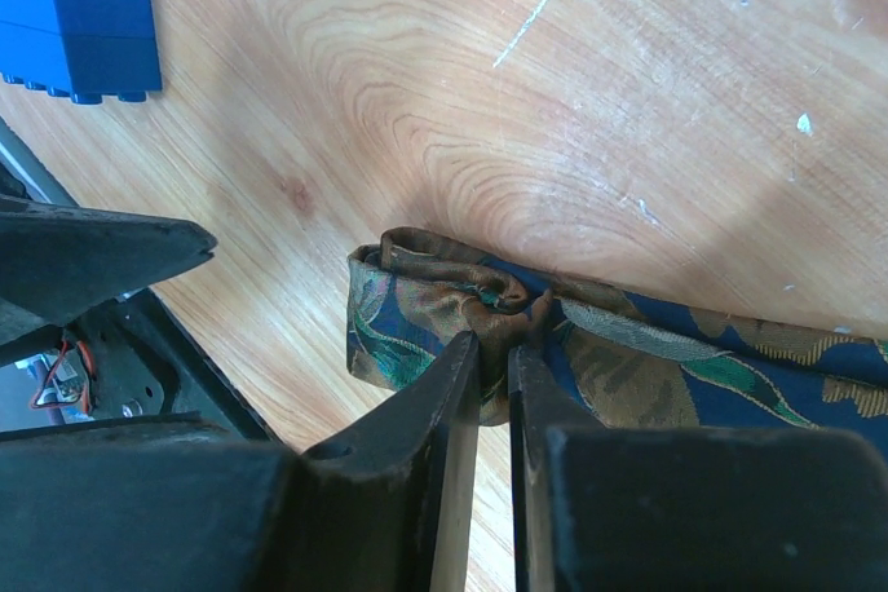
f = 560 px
I need to move sideways to line up with the blue block @ (71, 30), and the move is 5.7 in left.
